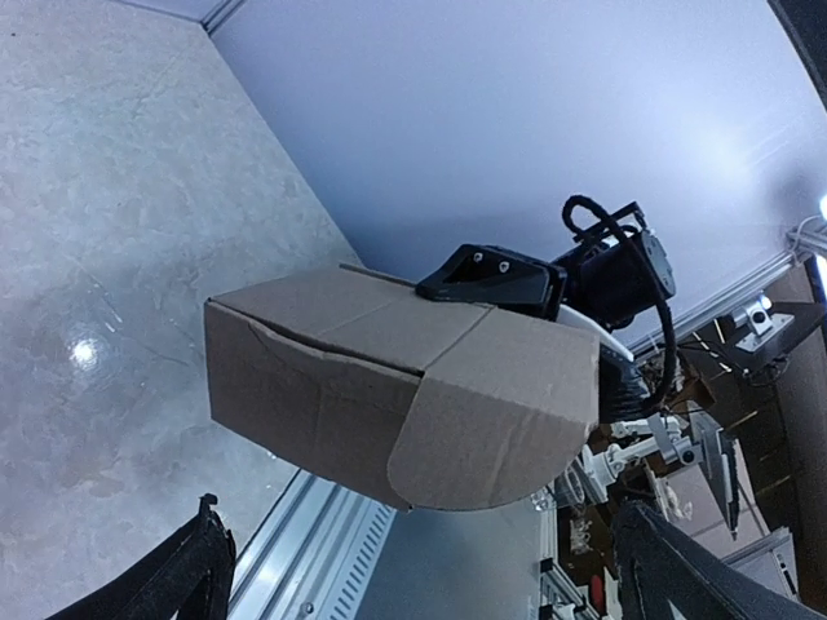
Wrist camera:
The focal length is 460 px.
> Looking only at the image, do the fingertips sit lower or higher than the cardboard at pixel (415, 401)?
lower
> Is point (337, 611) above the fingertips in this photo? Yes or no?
no
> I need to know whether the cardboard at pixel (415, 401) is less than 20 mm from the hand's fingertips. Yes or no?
no
